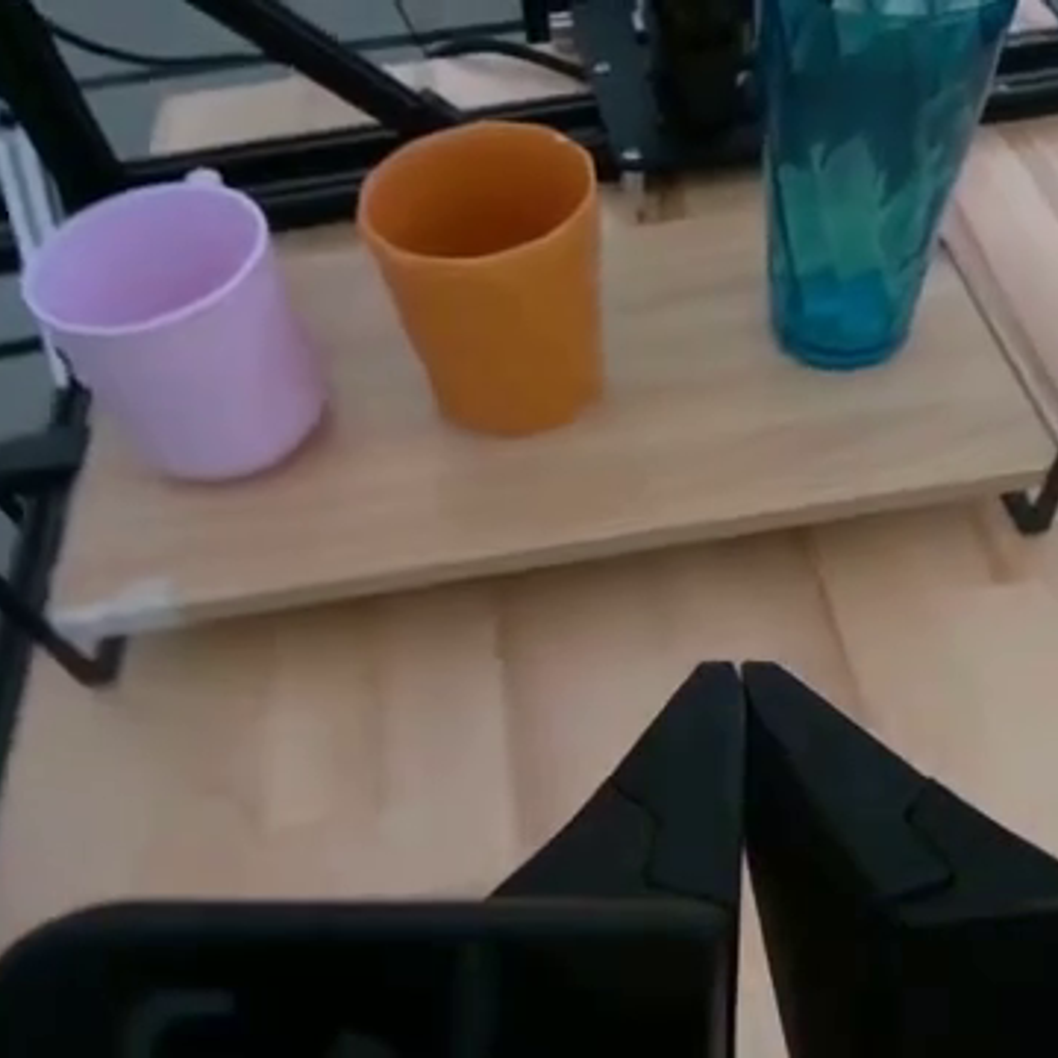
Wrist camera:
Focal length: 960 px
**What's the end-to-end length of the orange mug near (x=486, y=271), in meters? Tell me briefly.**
At full length, the orange mug near (x=486, y=271) measures close to 0.12 m.

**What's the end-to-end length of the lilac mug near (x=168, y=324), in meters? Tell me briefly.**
At full length, the lilac mug near (x=168, y=324) measures close to 0.12 m.

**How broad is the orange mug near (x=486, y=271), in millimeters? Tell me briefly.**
The width across the orange mug near (x=486, y=271) works out to 78 mm.

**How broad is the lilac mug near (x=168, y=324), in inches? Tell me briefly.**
The width across the lilac mug near (x=168, y=324) works out to 3 in.

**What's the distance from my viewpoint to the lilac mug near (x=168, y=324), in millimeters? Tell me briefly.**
Measured from the camera, the lilac mug near (x=168, y=324) is 326 mm away.

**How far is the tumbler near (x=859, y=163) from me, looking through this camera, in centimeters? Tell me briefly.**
In camera coordinates, the tumbler near (x=859, y=163) has a depth of 33 cm.

